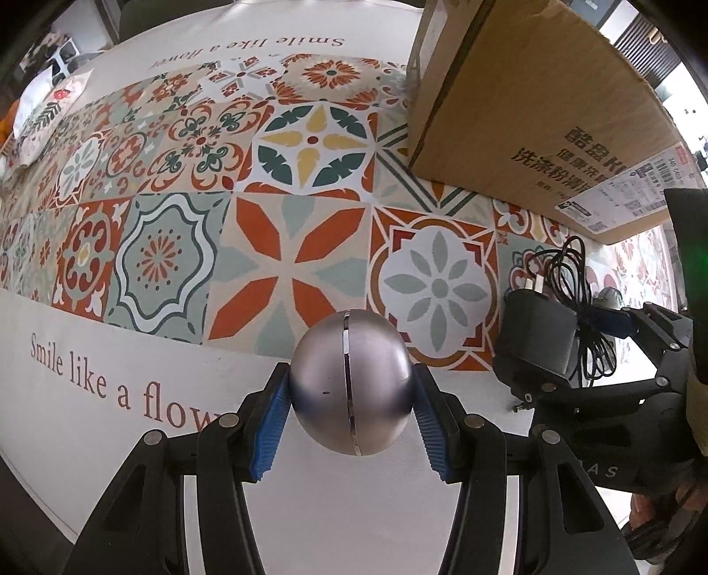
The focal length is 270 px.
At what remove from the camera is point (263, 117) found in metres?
0.170

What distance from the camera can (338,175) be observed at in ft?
0.538

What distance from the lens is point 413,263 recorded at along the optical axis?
158mm

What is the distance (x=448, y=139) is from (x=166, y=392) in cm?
22.2

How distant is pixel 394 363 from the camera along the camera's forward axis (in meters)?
0.101

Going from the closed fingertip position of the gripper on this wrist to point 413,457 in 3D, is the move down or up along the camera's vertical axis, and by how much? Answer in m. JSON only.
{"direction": "down", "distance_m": 0.057}

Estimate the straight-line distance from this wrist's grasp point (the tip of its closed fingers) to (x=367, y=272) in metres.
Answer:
0.057

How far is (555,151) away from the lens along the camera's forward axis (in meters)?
0.102

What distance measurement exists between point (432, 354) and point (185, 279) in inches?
6.07

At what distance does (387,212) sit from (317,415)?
0.124 m

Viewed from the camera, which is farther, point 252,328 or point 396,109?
point 396,109

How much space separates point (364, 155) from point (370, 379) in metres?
0.147

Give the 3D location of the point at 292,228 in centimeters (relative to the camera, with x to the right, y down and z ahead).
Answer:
(-3.5, -4.3, 15.5)

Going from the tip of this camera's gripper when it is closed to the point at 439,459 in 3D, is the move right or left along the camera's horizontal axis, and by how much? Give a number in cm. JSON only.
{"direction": "right", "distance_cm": 2.8}

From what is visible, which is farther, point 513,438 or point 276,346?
point 276,346

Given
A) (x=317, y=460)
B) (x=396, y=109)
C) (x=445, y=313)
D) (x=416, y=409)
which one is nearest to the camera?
(x=416, y=409)

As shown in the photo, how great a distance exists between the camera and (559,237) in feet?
0.576

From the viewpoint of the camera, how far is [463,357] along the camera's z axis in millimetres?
151

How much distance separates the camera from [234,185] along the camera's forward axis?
0.157m

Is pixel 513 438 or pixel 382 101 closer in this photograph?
pixel 513 438

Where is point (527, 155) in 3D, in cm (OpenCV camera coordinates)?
(10.1, -8.4, 11.6)

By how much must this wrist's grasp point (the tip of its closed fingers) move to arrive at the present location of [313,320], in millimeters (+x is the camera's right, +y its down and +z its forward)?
(-20, -24, 16)

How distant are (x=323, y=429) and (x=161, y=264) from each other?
142 mm

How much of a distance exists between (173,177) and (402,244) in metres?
0.172

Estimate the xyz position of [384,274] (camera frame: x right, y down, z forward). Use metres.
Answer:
(0.019, -0.015, 0.155)

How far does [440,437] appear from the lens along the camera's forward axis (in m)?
0.073

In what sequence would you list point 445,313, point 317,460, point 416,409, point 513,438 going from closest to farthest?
point 513,438
point 416,409
point 317,460
point 445,313
